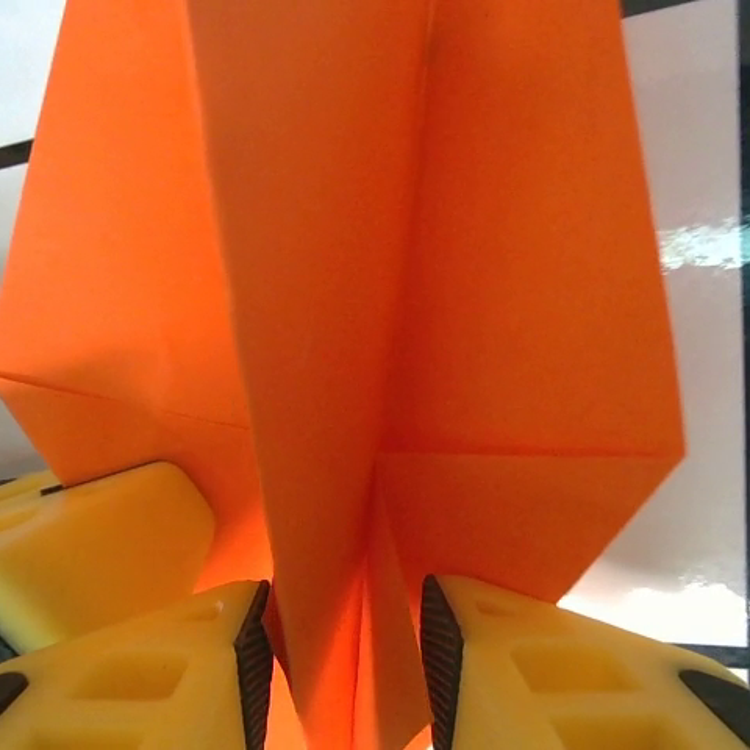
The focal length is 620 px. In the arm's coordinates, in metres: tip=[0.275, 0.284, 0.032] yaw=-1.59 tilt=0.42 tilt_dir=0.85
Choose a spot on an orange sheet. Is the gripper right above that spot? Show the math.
Orange sheet: at (402, 421)
Going straight down, the gripper lands at: (360, 587)
Offset right in the image ≈ 0.006 m
Offset up in the image ≈ 0.027 m
Image right, in the arm's axes = (cos(yaw), sin(yaw)) = (cos(-1.59), sin(-1.59)) = (-0.019, -1.000)
Image up, in the arm's axes = (-sin(yaw), cos(yaw)) = (1.000, -0.019)
Move = offset right * image right + offset up * image up = 0.006 * (-0.019, -1.000) + 0.027 * (1.000, -0.019) = (0.027, -0.007) m
New position = tip + move = (0.275, 0.284) + (0.027, -0.007) = (0.302, 0.277) m
Distance to move = sqrt(0.027^2 + (-0.007)^2) = 0.028 m
Lined up (within 0.02 m)? 0.028 >= 0.02, so no
